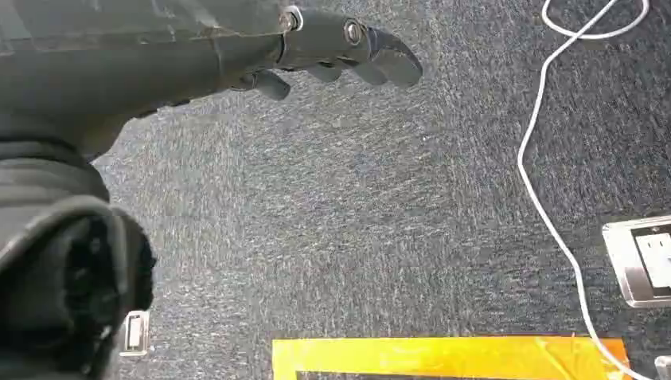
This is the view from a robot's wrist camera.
camera-to-pixel 466,144 distance (cm): 56.8
depth of pixel 560,135 (cm): 50.0
distance pixel 333,338 to pixel 560,135 (cm): 50.1
pixel 304,197 observed depth (cm): 71.1
camera depth of pixel 462,227 (cm): 54.2
